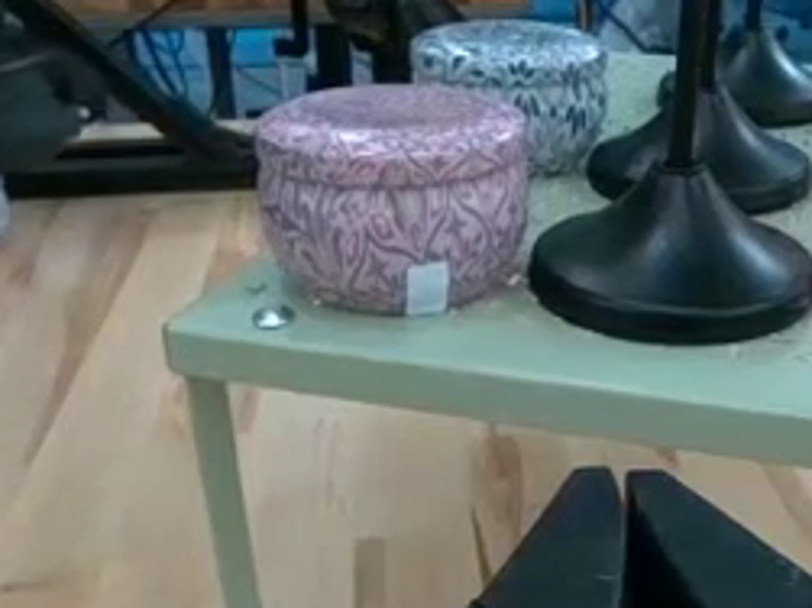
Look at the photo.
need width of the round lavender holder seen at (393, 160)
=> Somewhere near 5.9 cm.
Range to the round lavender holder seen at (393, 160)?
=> I'd say 22.1 cm.
